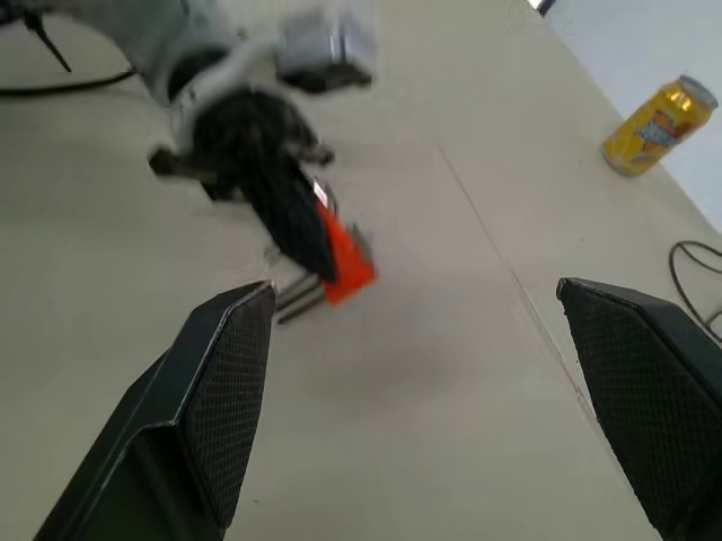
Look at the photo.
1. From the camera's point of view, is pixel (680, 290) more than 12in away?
Yes.
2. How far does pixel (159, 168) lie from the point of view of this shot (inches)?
9.1in.
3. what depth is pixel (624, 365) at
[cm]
7.7cm.
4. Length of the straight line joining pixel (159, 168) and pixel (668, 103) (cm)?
55.1cm.
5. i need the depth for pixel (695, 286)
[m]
0.512m.
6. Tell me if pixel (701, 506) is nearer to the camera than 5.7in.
Yes.
